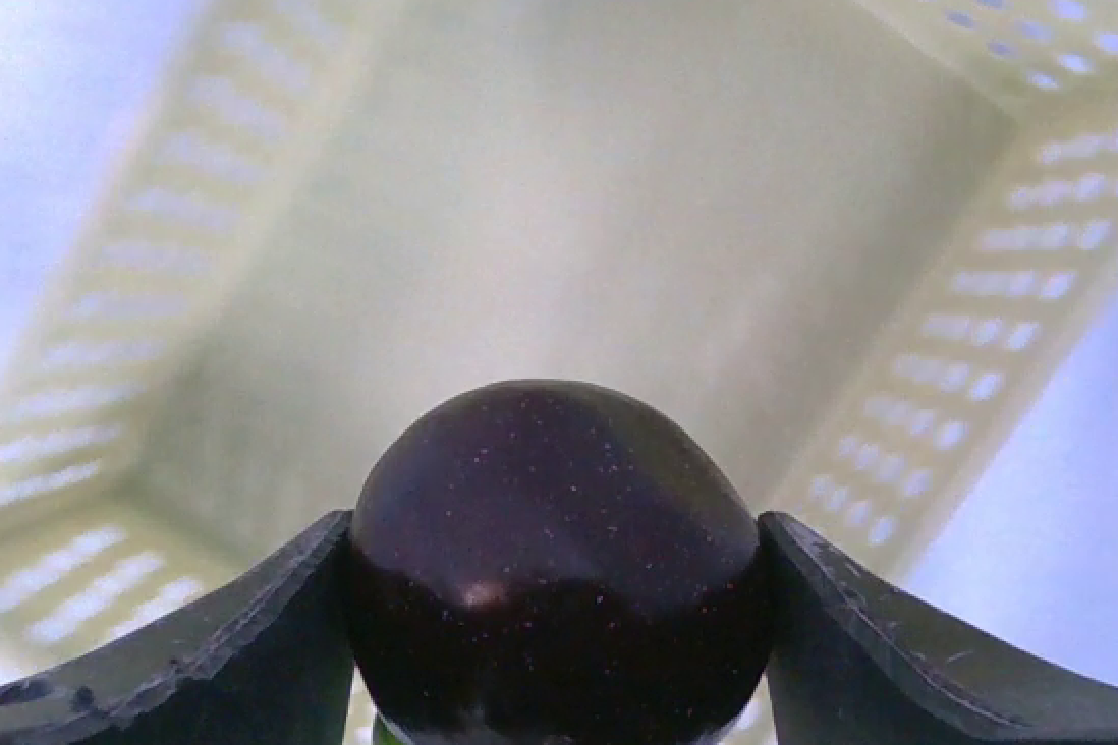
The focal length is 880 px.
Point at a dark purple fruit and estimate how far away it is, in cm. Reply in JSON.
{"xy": [561, 599], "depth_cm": 11.0}
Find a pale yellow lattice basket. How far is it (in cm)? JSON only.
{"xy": [752, 180], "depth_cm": 27.7}
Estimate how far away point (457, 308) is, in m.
0.282
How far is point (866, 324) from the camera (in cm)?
28.3
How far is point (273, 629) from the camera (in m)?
0.095
